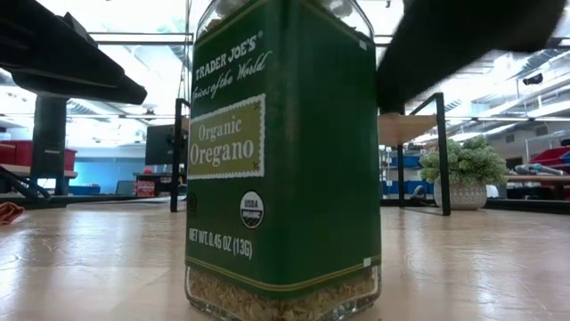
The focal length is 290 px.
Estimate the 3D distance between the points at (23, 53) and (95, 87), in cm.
6.1
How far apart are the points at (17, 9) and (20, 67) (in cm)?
2.6
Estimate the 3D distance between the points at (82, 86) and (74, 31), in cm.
6.3
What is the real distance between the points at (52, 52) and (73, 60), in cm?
0.9
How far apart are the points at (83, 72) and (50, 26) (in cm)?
2.4
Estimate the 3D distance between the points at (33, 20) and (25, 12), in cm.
0.5
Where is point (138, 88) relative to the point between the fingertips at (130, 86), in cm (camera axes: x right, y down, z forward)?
-0.6, -0.4, 2.1
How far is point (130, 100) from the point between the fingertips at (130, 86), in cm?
2.3
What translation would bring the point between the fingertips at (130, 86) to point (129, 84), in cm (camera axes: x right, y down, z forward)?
-1.1, -0.6, 2.0
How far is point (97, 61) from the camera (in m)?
0.15
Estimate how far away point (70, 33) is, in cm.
14.3
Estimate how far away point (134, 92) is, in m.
0.20
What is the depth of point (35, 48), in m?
0.14
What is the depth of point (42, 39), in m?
0.14
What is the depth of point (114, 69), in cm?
15.3
